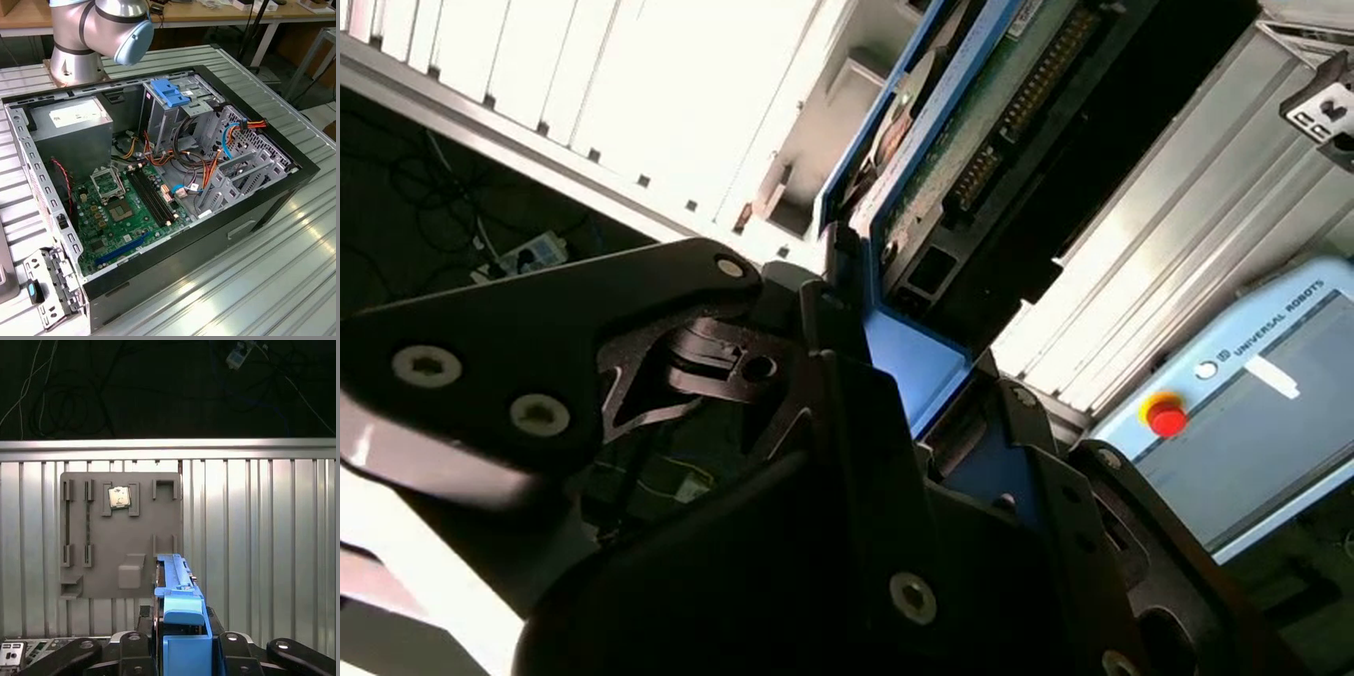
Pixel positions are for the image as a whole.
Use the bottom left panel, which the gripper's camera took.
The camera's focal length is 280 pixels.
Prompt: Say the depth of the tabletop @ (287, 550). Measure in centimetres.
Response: The tabletop @ (287, 550) sits about 49.7 cm away.

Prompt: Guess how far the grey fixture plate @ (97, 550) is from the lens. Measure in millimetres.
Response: 473 mm, roughly.

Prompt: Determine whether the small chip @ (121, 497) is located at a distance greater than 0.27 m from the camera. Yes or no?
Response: Yes

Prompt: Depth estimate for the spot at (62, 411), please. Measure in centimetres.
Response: Roughly 131.7 cm from the viewpoint.

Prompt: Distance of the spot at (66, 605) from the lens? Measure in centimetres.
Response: Its depth is about 48.1 cm.

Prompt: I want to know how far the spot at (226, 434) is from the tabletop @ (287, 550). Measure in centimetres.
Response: Estimated: 95.7 cm.

